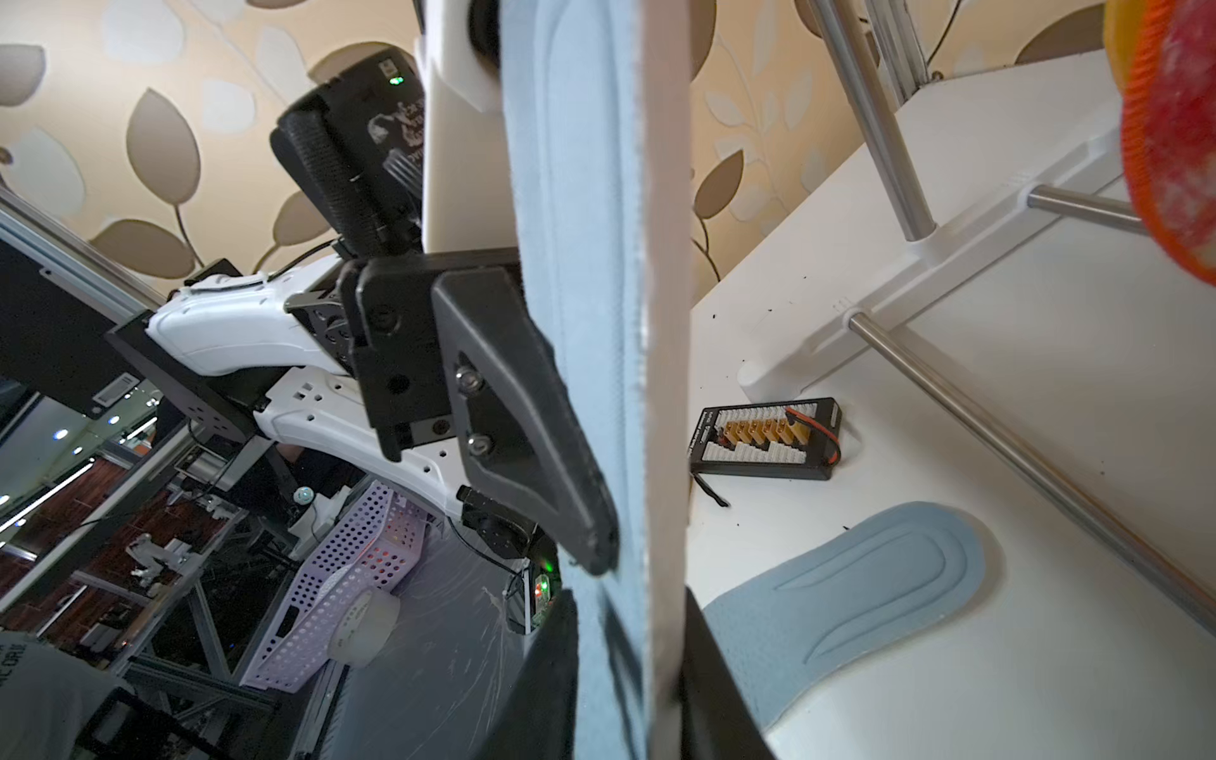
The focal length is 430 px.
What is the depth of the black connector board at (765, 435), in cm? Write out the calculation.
Real span: about 6.6 cm
Edge pixels: (763, 476), (767, 403)
Span in the image = sqrt((767 - 763)^2 + (476 - 403)^2) = 73 px
Distance = focal length * real span / span in the image = 430 * 6.6 / 73 = 38.9 cm
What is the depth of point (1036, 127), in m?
0.426
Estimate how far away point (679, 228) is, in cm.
5.4
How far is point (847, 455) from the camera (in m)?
0.344
